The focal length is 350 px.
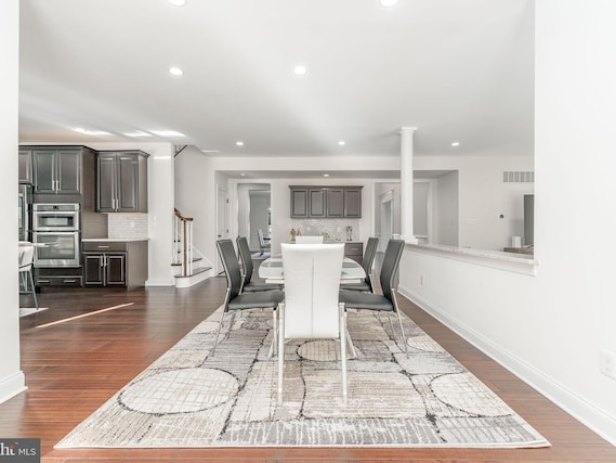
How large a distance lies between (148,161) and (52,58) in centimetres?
319

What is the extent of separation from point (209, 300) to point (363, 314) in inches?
84.9

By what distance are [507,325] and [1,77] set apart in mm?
3603

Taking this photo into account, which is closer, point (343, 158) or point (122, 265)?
point (122, 265)

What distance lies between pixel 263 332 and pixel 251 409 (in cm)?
144

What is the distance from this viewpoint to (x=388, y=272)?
2.86 metres

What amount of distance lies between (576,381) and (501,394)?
397mm

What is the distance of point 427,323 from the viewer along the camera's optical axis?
142 inches

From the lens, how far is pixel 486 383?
2233mm

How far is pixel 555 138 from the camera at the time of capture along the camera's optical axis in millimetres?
2005

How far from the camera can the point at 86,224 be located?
5.72 m

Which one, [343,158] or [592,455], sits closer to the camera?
[592,455]

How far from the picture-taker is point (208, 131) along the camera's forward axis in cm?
533

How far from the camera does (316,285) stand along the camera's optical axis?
2.03 m

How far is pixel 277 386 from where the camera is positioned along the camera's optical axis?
2.18m

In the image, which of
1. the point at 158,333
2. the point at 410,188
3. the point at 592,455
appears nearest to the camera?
the point at 592,455

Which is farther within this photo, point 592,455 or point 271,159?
point 271,159

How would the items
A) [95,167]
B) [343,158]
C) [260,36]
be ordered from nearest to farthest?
[260,36] < [95,167] < [343,158]

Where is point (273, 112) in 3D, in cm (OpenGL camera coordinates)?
(-43, 149, -441)

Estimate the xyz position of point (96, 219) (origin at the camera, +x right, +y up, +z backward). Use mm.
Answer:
(-3577, 202, -6006)

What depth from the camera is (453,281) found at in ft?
11.5

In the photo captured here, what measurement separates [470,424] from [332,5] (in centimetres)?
262

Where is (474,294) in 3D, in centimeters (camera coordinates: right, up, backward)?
(145, -54, -303)
